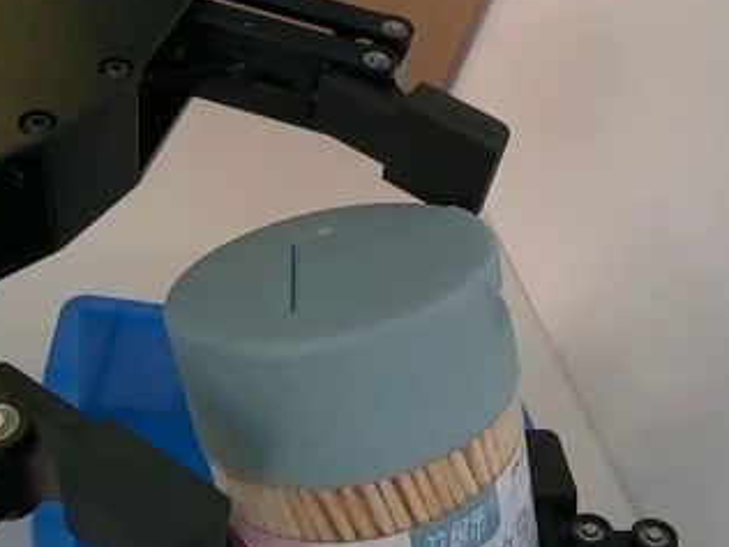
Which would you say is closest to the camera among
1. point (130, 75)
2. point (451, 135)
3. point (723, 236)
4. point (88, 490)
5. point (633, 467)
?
point (88, 490)

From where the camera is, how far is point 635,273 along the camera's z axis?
586 mm

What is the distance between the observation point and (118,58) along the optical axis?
5.70 inches

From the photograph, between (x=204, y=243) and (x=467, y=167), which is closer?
(x=467, y=167)

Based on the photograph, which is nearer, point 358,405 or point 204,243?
point 358,405

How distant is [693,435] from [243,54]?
439 mm

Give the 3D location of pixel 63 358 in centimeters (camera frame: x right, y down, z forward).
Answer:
(-13.2, 3.7, 40.4)

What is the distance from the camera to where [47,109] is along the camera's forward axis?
0.134 metres

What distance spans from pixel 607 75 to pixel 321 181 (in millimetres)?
228

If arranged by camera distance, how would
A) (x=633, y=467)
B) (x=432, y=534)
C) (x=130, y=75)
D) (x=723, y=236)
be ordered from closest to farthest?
(x=432, y=534) → (x=130, y=75) → (x=723, y=236) → (x=633, y=467)

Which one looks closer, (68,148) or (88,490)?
(88,490)

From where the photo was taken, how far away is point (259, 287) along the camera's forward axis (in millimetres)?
126

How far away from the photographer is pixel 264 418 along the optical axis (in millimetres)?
117

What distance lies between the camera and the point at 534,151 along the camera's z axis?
70.4 cm

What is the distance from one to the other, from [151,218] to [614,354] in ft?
1.038

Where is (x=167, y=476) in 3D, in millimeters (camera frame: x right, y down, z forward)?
(-25, 26, 119)

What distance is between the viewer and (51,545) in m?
0.328

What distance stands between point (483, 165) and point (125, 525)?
9.2 centimetres

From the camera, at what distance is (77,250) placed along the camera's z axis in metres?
0.556

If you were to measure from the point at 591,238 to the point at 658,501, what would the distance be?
0.178 m

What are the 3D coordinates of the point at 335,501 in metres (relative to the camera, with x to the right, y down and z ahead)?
(-0.004, 0.029, 0.120)

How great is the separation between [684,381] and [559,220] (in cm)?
16.9

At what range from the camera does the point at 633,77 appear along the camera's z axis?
60.2 cm
